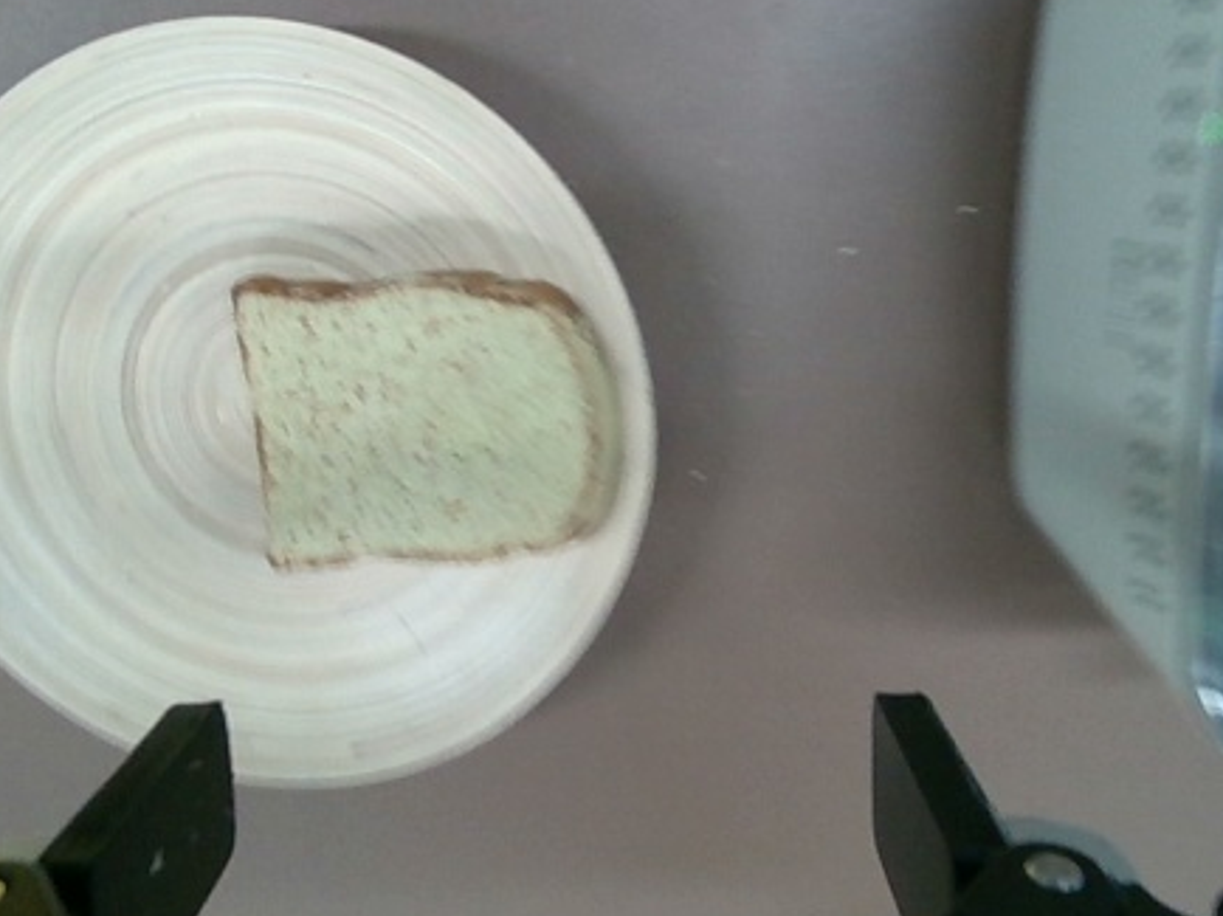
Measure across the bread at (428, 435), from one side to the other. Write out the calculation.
Real size ≈ 11.1 cm
Edges: (423, 275), (432, 559)
Apparent size = √((432 − 423)² + (559 − 275)²) = 284 px
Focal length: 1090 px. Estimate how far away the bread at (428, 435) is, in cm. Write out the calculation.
Depth = focal length × real size / apparent size = 1090 × 11.1 / 284 = 42.6 cm
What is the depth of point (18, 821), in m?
0.498
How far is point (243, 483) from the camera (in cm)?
45.7
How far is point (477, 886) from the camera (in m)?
0.491
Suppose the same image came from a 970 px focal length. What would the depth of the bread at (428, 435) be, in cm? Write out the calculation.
Depth = focal length × real size / apparent size = 970 × 11.1 / 284 = 37.9 cm
